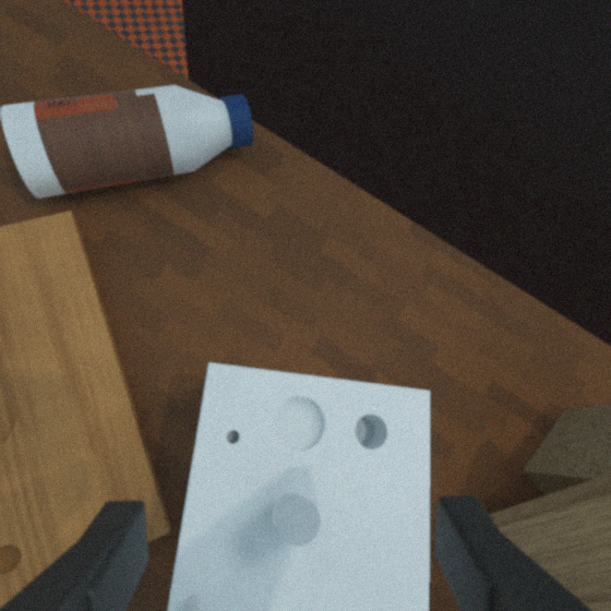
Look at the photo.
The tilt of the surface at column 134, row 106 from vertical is 89°.
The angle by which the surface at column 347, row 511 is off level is 0°.
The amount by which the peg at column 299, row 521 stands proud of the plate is 0.02 meters.
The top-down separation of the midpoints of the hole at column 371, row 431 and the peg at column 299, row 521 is 0.05 meters.
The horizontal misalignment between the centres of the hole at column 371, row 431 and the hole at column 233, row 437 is 0.06 meters.
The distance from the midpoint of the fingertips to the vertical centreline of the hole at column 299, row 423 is 0.03 meters.
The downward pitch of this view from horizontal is 70°.
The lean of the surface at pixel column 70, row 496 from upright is 90°.
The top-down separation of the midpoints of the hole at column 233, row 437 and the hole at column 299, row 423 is 0.03 meters.
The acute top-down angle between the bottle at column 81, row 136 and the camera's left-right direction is 19°.
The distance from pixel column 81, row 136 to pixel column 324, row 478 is 0.21 meters.
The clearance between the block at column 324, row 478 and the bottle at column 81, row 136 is 0.12 meters.
